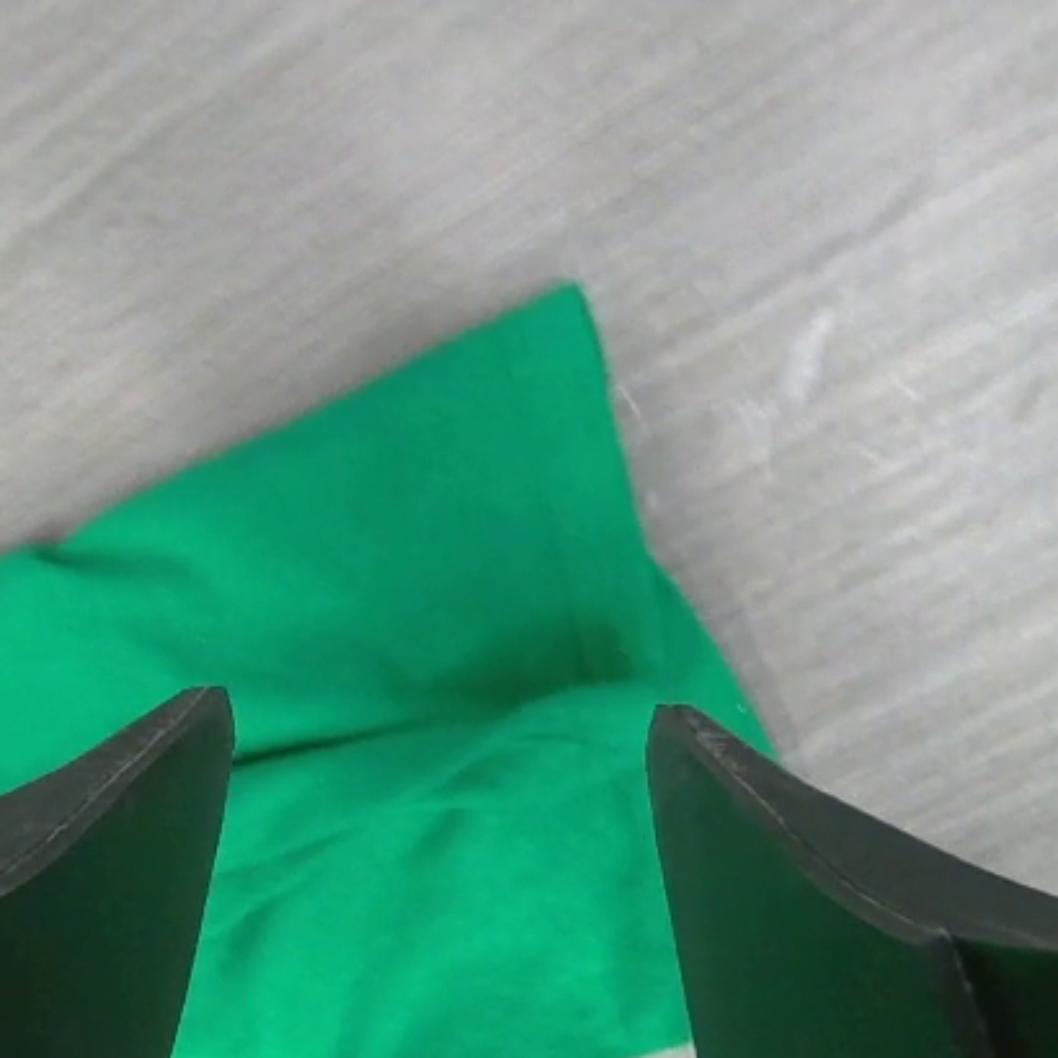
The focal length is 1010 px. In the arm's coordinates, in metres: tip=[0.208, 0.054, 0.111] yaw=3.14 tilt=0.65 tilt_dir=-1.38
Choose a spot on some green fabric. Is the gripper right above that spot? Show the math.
Green fabric: at (439, 625)
Spot straight below the gripper: (501, 585)
Offset right in the image ≈ -0.015 m
Offset up in the image ≈ -0.011 m
Image right, in the arm's axes = (cos(yaw), sin(yaw)) = (cos(3.14), sin(3.14)) = (-1.000, 0.002)
Image up, in the arm's axes = (-sin(yaw), cos(yaw)) = (-0.002, -1.000)
Move = offset right × image right + offset up × image up = -0.015 × (-1.000, 0.002) + (-0.011) × (-0.002, -1.000) = (0.015, 0.011) m
New position = tip + move = (0.208, 0.054) + (0.015, 0.011) = (0.223, 0.065) m
Distance to move = √(0.015² + 0.011²) = 0.019 m
Lined up (within 0.02 m)? 0.019 < 0.02, so yes
